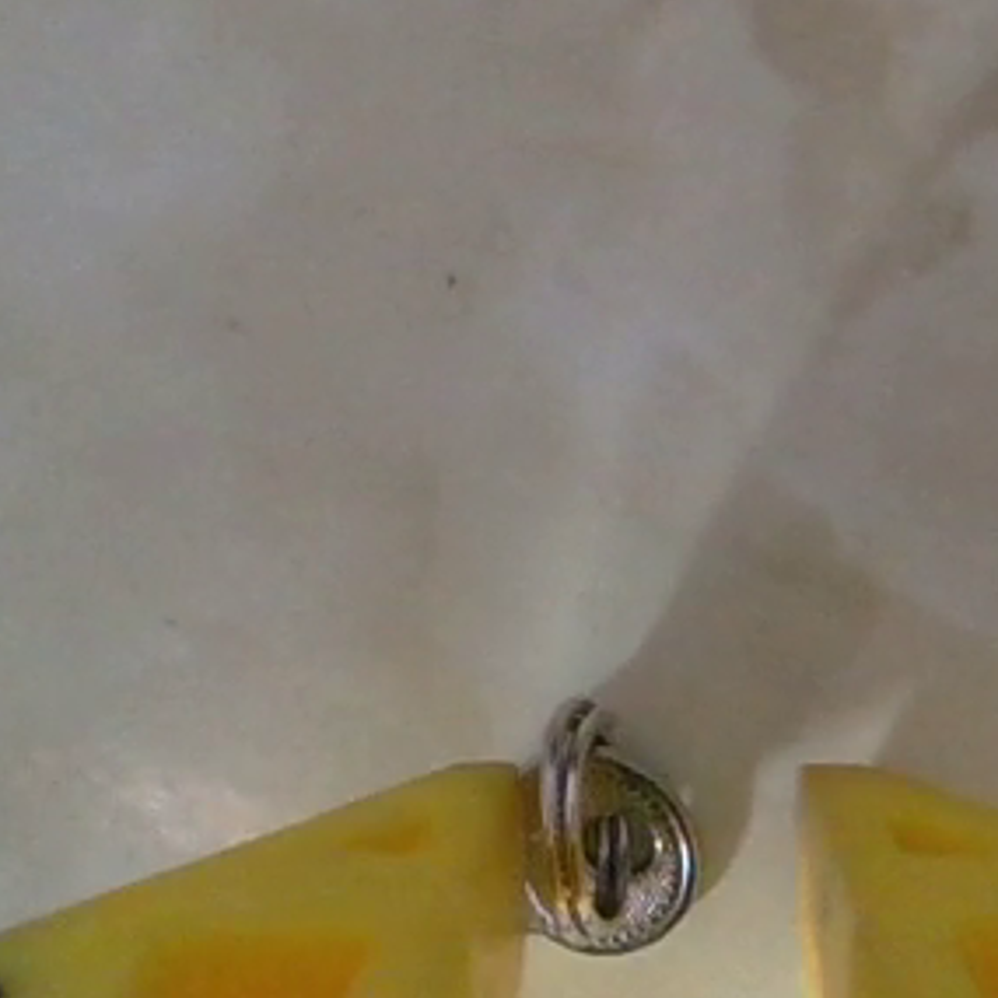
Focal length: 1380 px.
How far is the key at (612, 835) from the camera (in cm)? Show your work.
Real size ≈ 1.4 cm
Edges: (612, 754), (612, 954)
Size in the image = 954 − 754 = 200 px
Distance = focal length × real size ÷ size in the image = 1380 × 1.4 ÷ 200 = 9.7 cm
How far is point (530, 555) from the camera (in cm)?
9.6
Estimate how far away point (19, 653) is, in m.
0.099
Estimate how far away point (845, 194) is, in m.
0.093
